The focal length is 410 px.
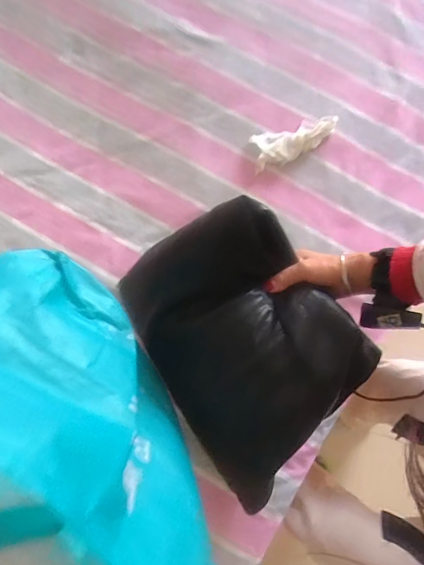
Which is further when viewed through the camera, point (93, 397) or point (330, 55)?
point (330, 55)

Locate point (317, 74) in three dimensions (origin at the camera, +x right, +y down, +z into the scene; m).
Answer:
(0.213, -0.422, 0.826)

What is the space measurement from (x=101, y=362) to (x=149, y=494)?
0.145 metres

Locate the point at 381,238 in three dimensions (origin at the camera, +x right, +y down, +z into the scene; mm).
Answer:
(306, -79, 735)

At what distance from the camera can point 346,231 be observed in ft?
2.426

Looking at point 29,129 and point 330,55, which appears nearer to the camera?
point 29,129

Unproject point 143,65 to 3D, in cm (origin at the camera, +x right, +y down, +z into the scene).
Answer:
(-13.4, -42.6, 80.2)

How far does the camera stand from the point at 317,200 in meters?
0.750

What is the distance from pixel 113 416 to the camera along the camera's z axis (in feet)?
1.283

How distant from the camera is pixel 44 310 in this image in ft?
1.358

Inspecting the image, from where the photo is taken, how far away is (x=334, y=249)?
73.3 centimetres

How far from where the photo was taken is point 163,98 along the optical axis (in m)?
0.794

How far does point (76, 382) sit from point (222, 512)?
0.379m

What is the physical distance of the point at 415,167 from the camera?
78.0cm

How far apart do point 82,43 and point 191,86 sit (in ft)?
0.795

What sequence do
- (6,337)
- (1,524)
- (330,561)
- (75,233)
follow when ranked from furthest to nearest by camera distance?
(75,233), (330,561), (6,337), (1,524)

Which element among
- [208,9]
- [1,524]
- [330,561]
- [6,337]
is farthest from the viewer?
[208,9]

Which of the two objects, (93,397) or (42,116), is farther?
(42,116)

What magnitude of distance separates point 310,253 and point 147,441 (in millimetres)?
319

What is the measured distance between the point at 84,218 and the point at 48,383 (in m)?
0.423

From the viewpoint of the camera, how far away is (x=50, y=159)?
30.11 inches

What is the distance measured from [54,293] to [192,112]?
1.647ft

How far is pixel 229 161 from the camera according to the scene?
0.756 metres
